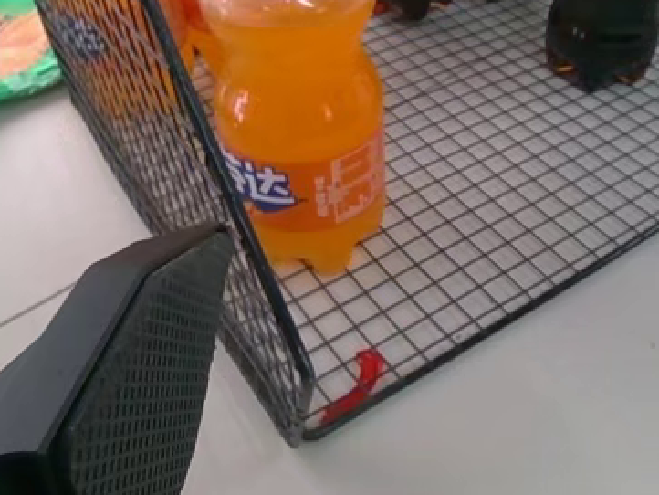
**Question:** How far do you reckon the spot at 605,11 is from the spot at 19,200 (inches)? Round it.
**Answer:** about 11 in

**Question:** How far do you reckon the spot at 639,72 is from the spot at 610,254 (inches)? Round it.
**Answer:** about 5 in

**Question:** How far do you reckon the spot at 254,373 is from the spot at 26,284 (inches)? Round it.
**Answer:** about 4 in

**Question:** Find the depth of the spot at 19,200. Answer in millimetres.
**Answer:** about 344 mm

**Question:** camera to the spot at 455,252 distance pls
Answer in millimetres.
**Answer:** about 300 mm

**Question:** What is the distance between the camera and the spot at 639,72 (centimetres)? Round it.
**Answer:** about 36 cm

